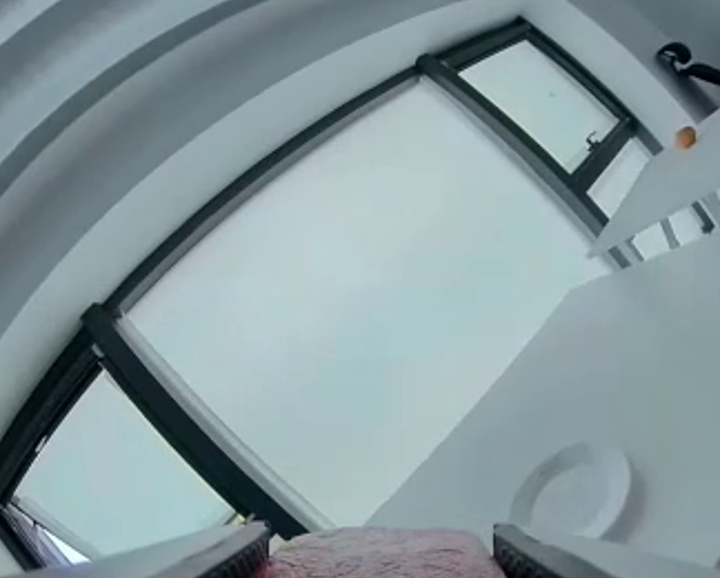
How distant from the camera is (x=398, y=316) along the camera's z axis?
1100 millimetres

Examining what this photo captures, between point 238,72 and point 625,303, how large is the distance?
1.135m

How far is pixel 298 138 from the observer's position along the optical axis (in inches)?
46.87

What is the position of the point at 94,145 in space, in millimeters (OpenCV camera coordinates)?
(-747, -438, 817)

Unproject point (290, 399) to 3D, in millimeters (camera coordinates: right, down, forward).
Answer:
(-222, 337, 993)

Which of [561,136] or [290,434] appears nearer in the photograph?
[290,434]

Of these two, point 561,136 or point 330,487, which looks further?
point 561,136

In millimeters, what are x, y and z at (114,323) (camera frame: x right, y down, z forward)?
(-780, 80, 940)

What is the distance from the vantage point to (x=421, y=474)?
1.975 ft

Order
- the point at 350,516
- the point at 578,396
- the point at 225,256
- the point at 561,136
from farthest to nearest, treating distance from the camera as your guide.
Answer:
the point at 561,136 → the point at 225,256 → the point at 350,516 → the point at 578,396

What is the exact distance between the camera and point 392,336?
107.9 centimetres

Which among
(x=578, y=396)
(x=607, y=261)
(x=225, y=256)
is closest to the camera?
(x=578, y=396)

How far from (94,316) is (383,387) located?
956 millimetres

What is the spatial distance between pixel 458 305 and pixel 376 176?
0.559m

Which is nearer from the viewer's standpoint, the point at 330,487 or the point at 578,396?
the point at 578,396

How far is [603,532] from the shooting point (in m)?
0.196

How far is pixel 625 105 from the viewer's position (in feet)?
4.751

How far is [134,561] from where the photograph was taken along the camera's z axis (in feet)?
0.177

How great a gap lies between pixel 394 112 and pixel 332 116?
0.279m

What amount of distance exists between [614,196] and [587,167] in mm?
198

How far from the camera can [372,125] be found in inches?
51.79

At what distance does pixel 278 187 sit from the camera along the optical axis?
1197mm

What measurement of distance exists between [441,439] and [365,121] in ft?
4.025
